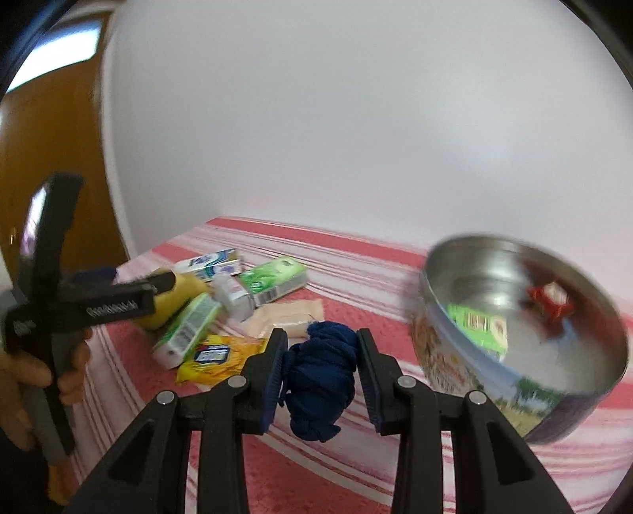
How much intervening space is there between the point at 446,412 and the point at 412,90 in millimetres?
425

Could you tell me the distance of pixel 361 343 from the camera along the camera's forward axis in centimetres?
10.4

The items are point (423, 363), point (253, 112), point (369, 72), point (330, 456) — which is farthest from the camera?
point (253, 112)

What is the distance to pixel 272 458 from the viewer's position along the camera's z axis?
0.149m

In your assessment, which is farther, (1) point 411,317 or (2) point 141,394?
(1) point 411,317

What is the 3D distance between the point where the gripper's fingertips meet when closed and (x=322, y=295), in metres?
0.214

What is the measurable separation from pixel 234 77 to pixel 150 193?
0.626 m

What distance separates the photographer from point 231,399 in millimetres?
65

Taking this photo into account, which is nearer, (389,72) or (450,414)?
(450,414)

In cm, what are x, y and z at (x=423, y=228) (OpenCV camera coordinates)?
(19.8, -6.9, 40.9)

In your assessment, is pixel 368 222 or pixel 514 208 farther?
pixel 368 222

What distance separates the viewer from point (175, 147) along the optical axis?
0.607 metres

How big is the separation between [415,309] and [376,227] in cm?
20.2

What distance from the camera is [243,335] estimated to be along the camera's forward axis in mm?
270

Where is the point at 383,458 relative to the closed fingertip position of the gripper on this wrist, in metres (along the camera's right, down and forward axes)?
(0.054, 0.118, 0.014)

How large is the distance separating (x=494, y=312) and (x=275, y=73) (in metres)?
0.579

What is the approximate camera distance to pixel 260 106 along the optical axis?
43.1 cm

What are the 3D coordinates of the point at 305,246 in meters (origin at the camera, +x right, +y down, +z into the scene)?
(-0.019, -0.040, 0.483)

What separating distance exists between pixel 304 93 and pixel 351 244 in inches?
12.55

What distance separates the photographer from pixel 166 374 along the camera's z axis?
218 millimetres

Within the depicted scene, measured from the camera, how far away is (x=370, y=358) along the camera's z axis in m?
0.092

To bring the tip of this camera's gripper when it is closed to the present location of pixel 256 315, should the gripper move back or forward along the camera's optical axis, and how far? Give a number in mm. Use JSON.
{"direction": "forward", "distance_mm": 160}

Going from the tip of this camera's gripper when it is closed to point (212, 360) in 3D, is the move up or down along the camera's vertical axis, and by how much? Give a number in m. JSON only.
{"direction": "down", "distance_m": 0.062}

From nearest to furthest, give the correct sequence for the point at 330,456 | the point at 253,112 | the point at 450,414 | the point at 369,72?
the point at 450,414
the point at 330,456
the point at 369,72
the point at 253,112

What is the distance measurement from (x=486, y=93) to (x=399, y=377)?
417 mm

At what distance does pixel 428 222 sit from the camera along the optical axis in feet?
1.305

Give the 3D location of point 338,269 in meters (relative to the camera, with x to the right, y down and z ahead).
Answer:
(0.040, 0.005, 0.402)
